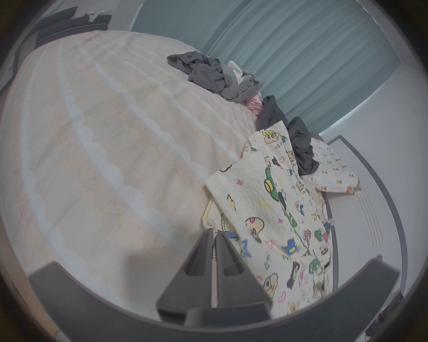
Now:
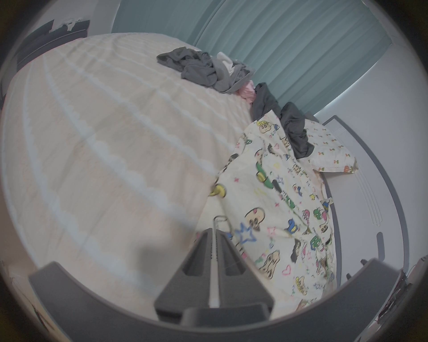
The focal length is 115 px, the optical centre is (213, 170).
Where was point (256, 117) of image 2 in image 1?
[261, 127]
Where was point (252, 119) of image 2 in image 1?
[257, 130]
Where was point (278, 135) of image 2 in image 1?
[284, 148]
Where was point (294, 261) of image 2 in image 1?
[290, 287]
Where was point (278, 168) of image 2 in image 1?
[282, 182]
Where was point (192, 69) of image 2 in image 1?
[200, 72]
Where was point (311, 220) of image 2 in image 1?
[311, 242]
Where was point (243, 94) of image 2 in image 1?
[250, 106]
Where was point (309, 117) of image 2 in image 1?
[313, 135]
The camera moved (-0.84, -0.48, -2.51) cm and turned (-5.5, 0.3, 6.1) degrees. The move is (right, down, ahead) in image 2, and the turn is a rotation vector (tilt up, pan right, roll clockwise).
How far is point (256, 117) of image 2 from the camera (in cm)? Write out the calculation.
In image 1: (261, 127)
Lens distortion: too large to triangulate
Depth by eye ~ 35.1 cm
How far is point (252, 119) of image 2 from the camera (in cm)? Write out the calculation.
In image 1: (257, 130)
Lens distortion: small
Without the rotation = (257, 130) rotated by (5.5, -0.3, -6.1) degrees = (253, 113)
Shift in y = 113 - 119 = -6 px, too small to triangulate
Depth by eye ~ 36.7 cm
